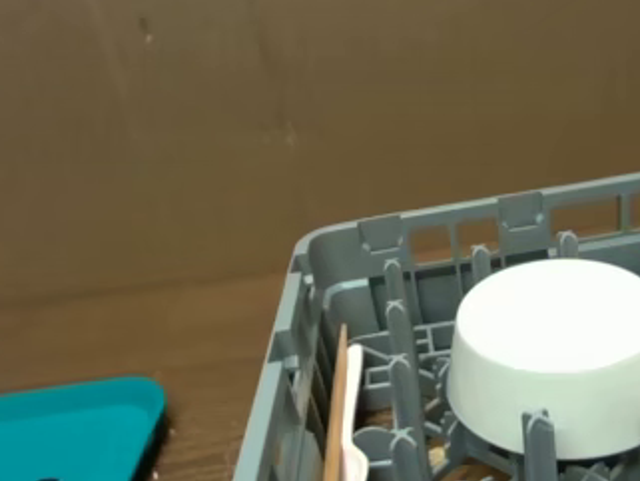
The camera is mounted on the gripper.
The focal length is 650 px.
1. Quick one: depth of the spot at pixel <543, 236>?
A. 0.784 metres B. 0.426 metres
B.
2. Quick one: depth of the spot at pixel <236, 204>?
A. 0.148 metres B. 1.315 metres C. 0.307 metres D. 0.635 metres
D.
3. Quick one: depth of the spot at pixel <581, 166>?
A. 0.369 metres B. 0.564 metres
B.
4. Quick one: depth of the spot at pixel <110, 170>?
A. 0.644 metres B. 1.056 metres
A.
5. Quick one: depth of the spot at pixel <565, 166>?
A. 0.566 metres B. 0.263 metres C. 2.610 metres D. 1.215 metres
A.
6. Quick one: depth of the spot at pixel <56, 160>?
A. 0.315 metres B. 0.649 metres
B.
